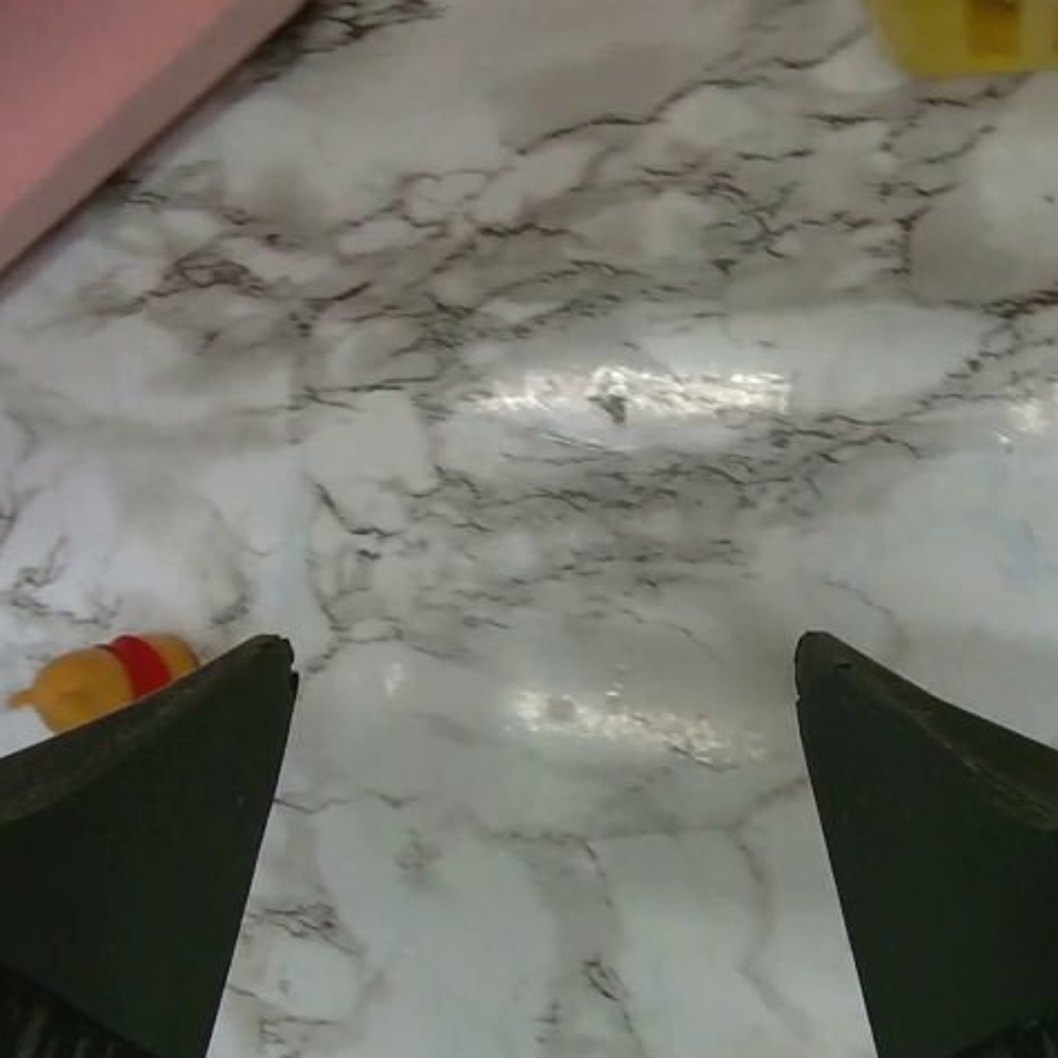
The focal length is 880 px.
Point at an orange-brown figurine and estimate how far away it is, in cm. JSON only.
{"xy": [96, 680], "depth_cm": 24.3}
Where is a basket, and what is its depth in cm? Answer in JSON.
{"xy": [938, 38], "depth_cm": 16.5}
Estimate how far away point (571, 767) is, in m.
0.233
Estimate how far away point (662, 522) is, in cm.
21.9
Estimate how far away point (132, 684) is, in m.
0.251
